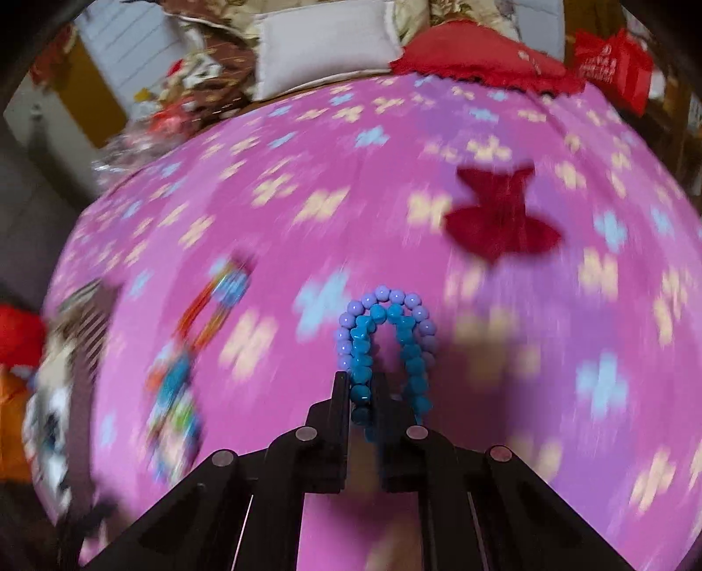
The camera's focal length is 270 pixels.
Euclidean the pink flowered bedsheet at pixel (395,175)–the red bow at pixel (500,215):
10 cm
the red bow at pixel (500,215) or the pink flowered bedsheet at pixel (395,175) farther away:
The pink flowered bedsheet
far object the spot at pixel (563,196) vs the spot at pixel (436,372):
The spot at pixel (563,196)
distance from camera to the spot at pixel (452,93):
28 cm
